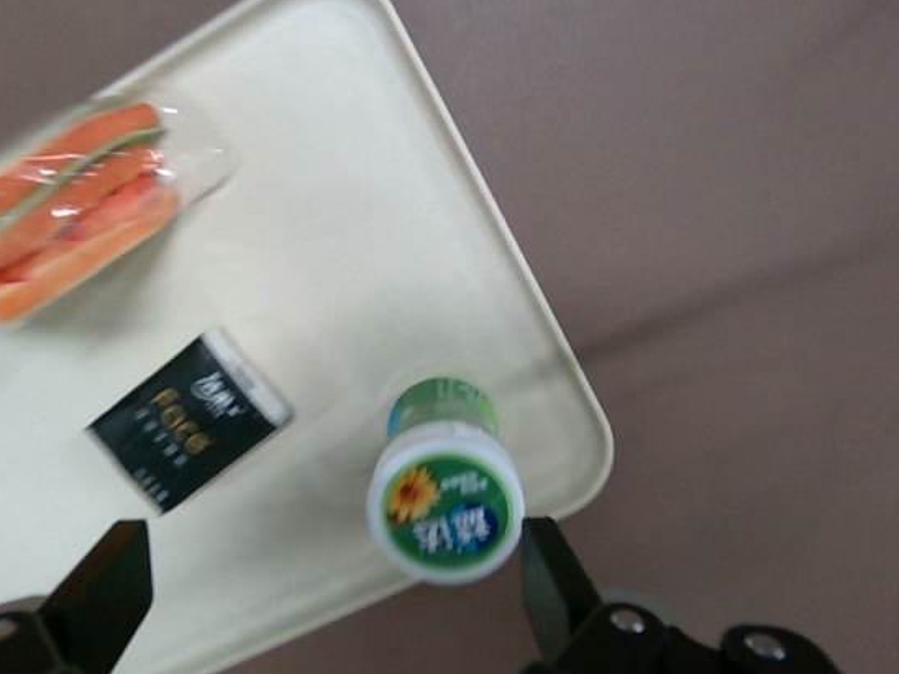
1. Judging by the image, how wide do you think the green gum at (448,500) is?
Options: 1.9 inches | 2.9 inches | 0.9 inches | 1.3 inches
1.9 inches
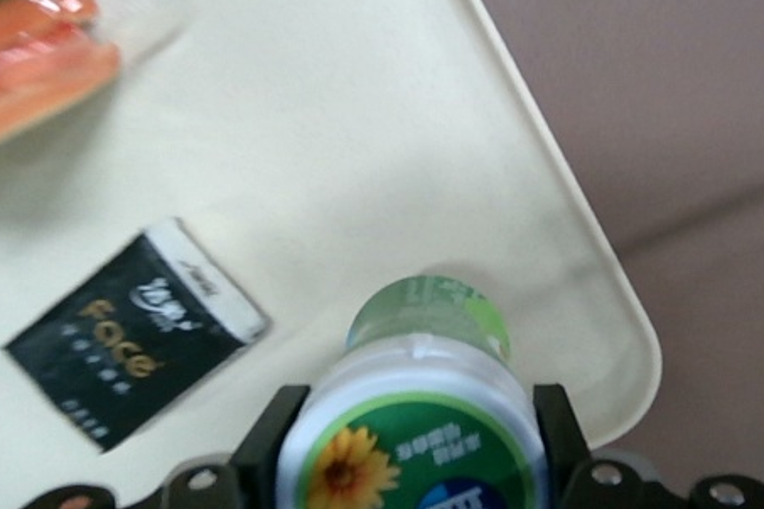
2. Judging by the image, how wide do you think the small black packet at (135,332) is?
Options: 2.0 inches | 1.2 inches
2.0 inches
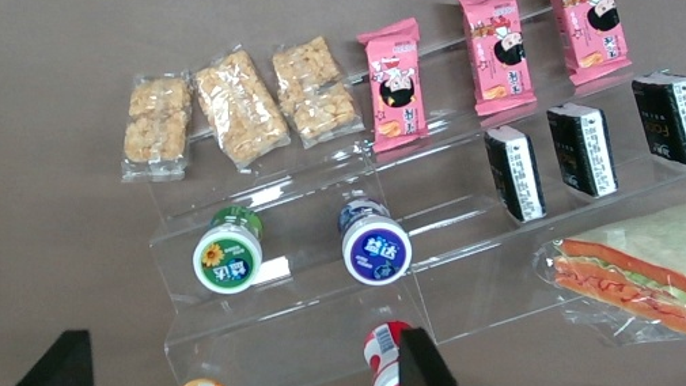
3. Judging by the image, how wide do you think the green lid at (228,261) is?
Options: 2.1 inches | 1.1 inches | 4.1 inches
2.1 inches
